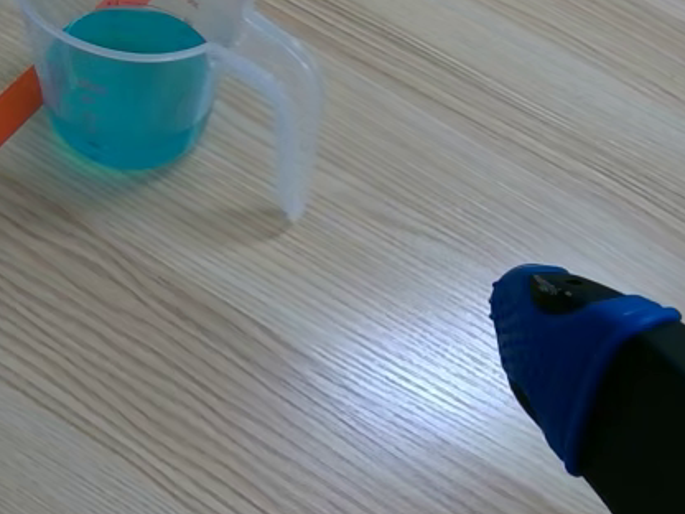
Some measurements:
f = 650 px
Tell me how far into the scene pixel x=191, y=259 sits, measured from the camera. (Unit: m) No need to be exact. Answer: Roughly 0.30 m
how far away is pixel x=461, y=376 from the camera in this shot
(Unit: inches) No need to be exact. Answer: Roughly 12 in
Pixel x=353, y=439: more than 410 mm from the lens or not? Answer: No
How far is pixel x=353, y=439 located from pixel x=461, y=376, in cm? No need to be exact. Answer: Roughly 6 cm
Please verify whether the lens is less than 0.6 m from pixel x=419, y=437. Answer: Yes
